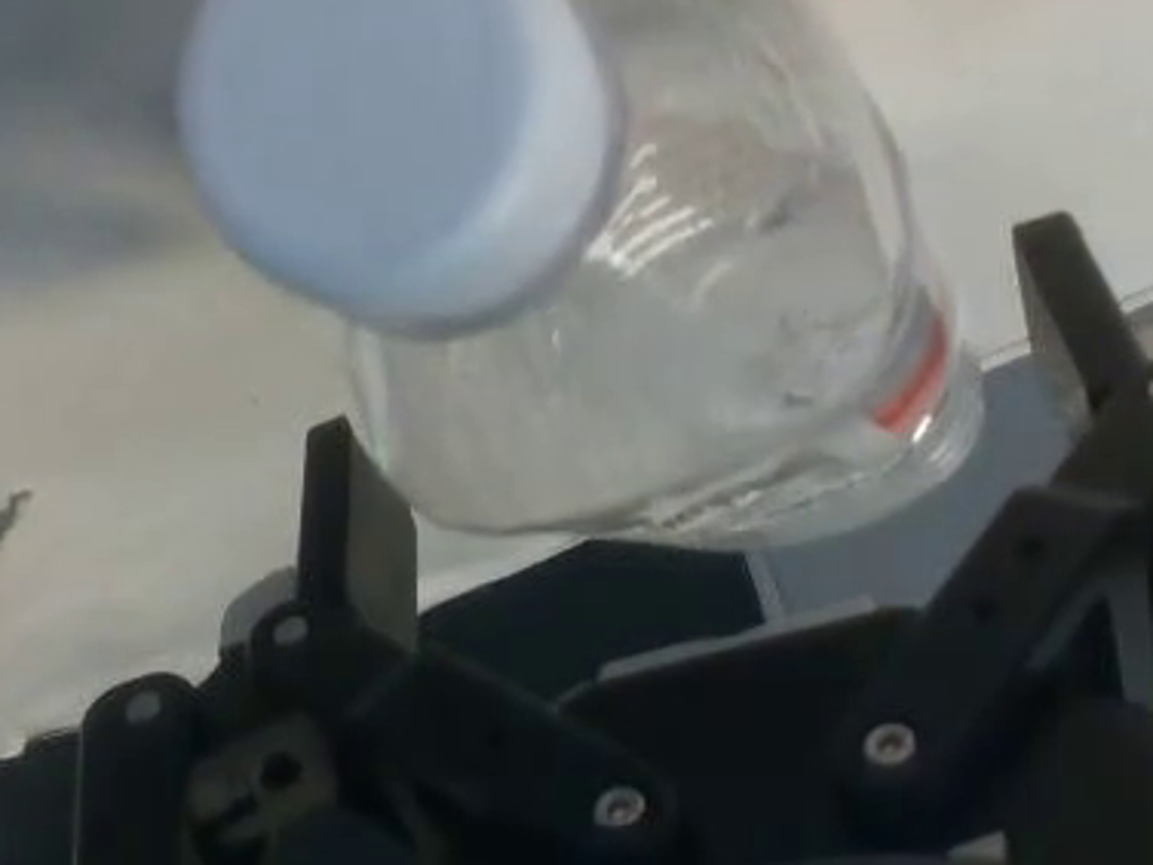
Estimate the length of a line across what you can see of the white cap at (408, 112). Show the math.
Actual size ≈ 3.4 cm
Endpoints: (201, 9), (599, 208)
Apparent size = √((599 - 201)² + (208 - 9)²) = 445 px
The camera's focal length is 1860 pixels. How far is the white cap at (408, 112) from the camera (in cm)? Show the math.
Distance from the camera = focal length × actual size / apparent size = 1860 × 3.4 / 445 = 14.2 cm
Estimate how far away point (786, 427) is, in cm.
18.9
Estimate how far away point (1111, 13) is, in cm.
29.4
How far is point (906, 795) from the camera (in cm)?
13.6
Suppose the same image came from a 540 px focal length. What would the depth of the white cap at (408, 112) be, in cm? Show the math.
Distance from the camera = focal length × actual size / apparent size = 540 × 3.4 / 445 = 4.1 cm
